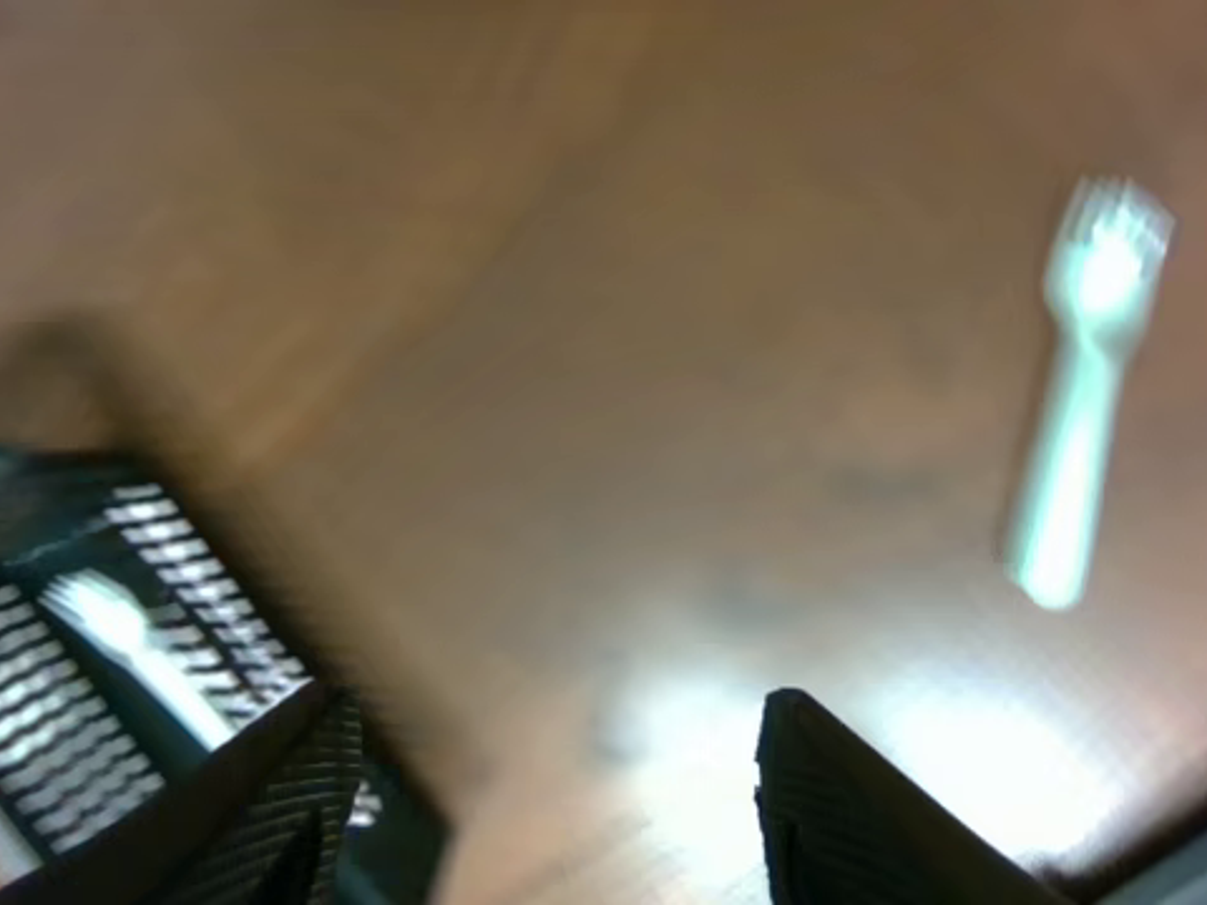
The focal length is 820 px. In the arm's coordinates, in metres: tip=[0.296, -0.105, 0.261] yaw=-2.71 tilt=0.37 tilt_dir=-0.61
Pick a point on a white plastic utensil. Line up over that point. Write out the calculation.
White plastic utensil: pixel (1110, 242)
Going straight down, the gripper lands at: (676, 462)
Offset right in the picture ≈ 0.168 m
Offset up in the picture ≈ 0.091 m
Picture right, in the arm's axes = (cos(yaw), sin(yaw)) = (cos(-2.71), sin(-2.71)) = (-0.908, -0.418)
Picture up, in the arm's axes = (-sin(yaw), cos(yaw)) = (0.418, -0.908)
Move = offset right × picture right + offset up × picture up = 0.168 × (-0.908, -0.418) + 0.091 × (0.418, -0.908) = (-0.115, -0.153) m
Target = tip + move = (0.296, -0.105) + (-0.115, -0.153) = (0.181, -0.258) m
Length of the move = √((-0.115)² + (-0.153)²) = 0.191 m
Already lined up (within 0.02 m)? 0.191 ≥ 0.02, so no
